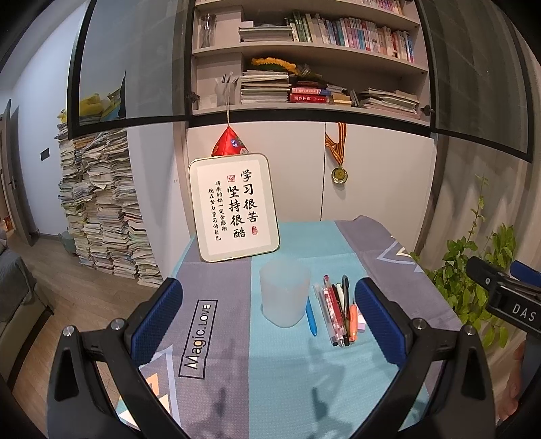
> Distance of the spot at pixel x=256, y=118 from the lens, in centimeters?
Roughly 68.7 cm.
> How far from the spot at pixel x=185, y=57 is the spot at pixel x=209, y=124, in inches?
Roughly 12.0 in.
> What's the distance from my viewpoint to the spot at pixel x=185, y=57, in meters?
Roughly 0.555 m.
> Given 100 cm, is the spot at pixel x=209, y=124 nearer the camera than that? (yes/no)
Yes.
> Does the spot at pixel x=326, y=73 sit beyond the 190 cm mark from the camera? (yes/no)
No.
